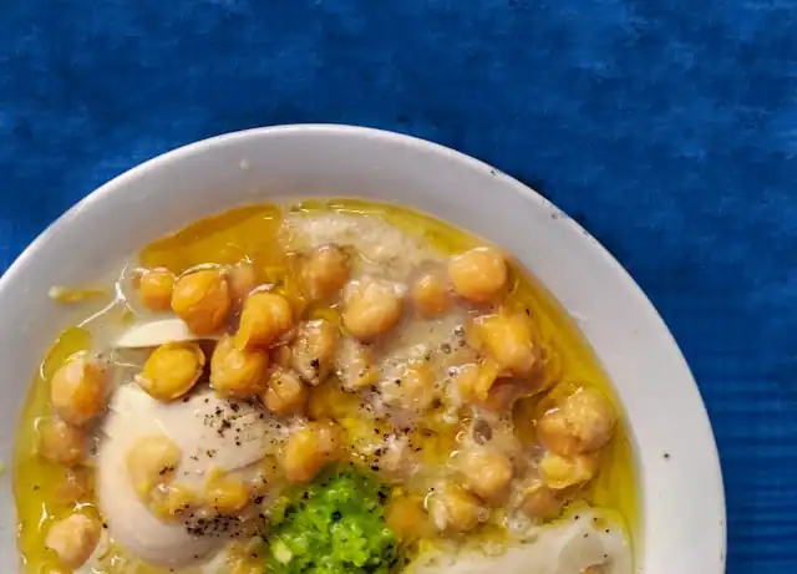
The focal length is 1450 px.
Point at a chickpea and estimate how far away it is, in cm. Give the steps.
Location: (578, 423)
Endpoints: (541, 440), (613, 409)
Size in the image = √((613 − 541)² + (440 − 409)²) = 78 px
Physical size ≈ 1.5 cm
Distance from the camera = focal length × physical size ÷ size in the image = 1450 × 1.5 ÷ 78 = 27.9 cm
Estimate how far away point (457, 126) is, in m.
0.285
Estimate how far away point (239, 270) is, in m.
0.278
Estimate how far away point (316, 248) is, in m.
0.278
